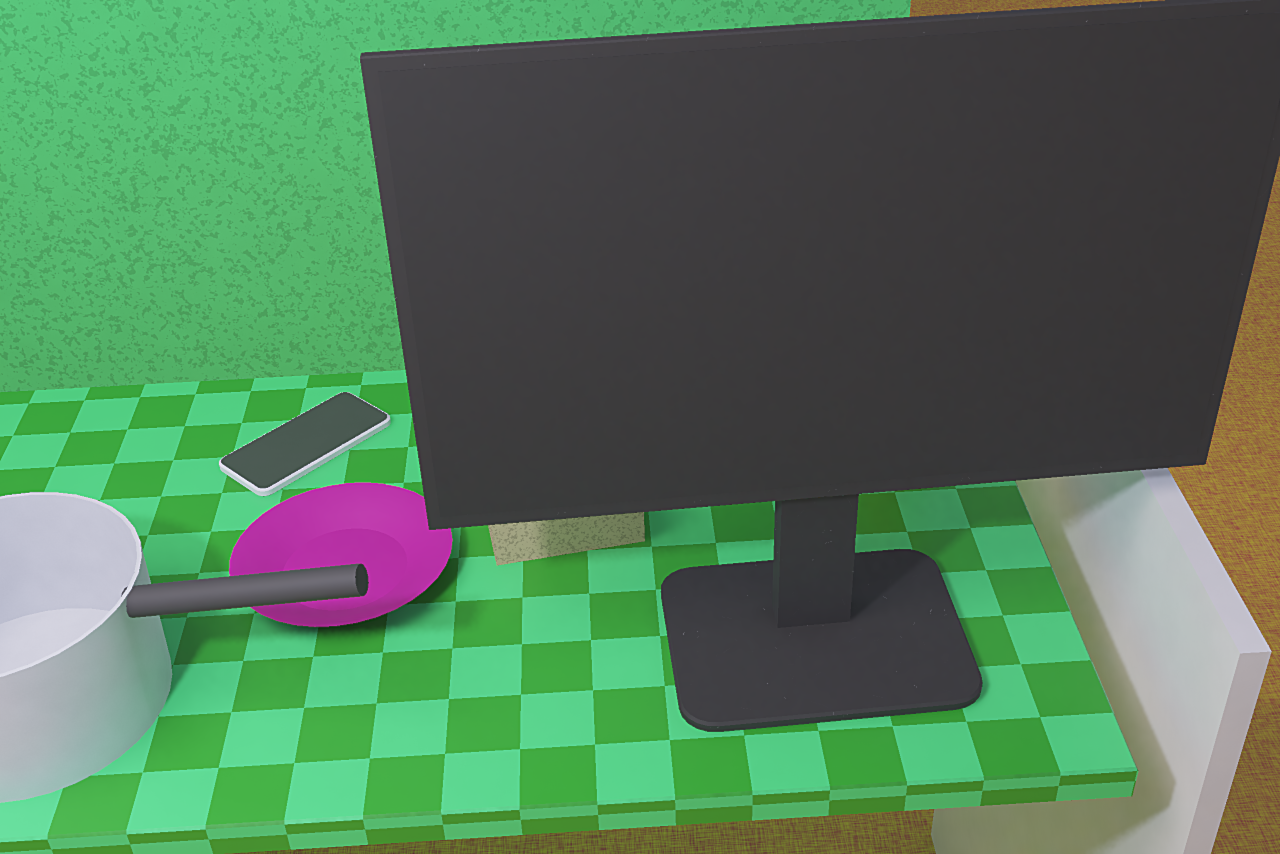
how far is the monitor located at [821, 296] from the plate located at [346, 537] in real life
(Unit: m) Around 0.49 m
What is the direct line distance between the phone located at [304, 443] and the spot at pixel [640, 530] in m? Around 0.33 m
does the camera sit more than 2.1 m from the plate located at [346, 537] No
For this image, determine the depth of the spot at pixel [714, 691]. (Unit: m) Around 1.06 m
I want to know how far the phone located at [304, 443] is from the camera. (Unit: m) Around 1.33 m
